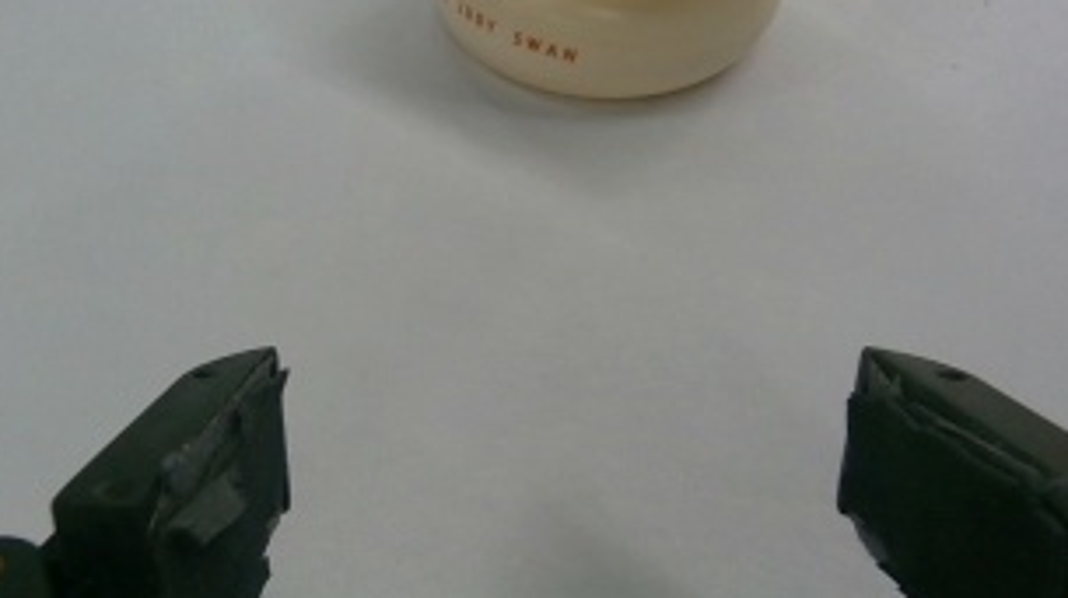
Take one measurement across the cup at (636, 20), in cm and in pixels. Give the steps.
Real span ≈ 8.7 cm
Edge pixels: (446, 20), (768, 20)
Apparent span = 768 - 446 = 322 px
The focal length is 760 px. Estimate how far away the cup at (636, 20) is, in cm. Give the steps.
Depth = focal length * real span / apparent span = 760 * 8.7 / 322 = 20.5 cm
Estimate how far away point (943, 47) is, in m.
0.226
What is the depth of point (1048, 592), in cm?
6.7
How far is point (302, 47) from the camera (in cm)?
23.0
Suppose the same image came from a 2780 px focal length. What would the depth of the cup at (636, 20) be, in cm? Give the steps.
Depth = focal length * real span / apparent span = 2780 * 8.7 / 322 = 75.1 cm
